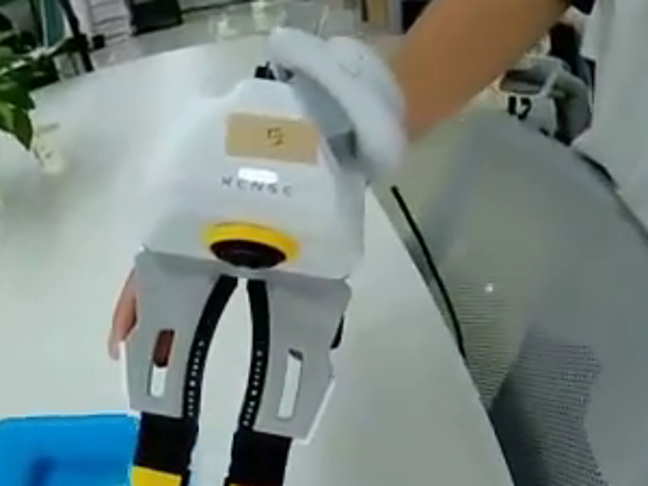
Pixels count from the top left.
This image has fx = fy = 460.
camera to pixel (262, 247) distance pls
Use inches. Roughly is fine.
5
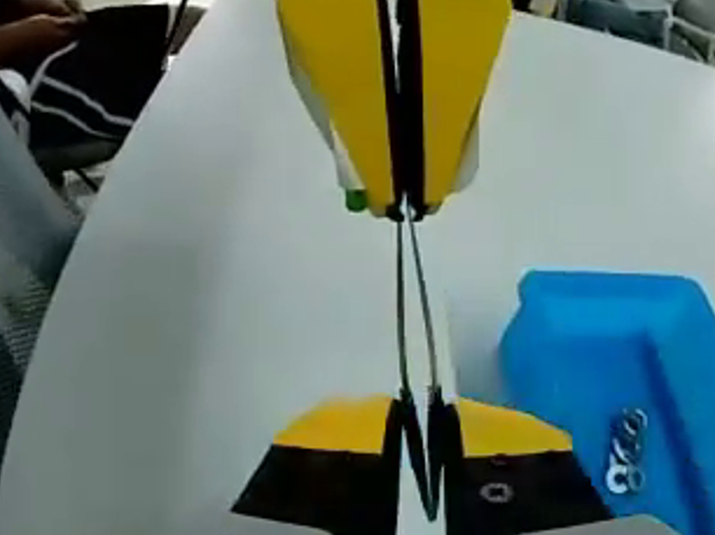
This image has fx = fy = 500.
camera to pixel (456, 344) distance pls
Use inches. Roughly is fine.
10
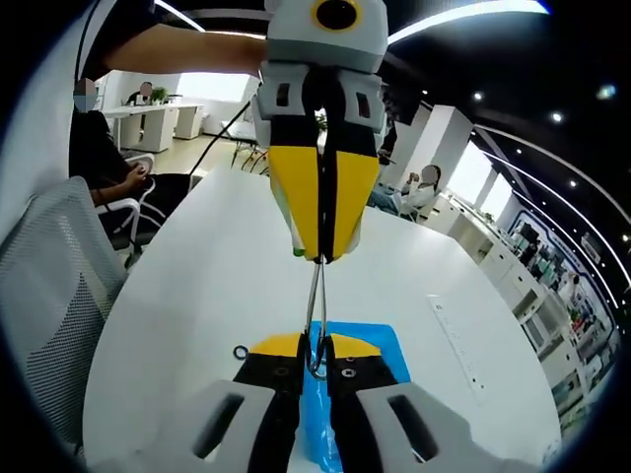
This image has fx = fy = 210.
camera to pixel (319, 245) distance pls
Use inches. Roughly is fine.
3
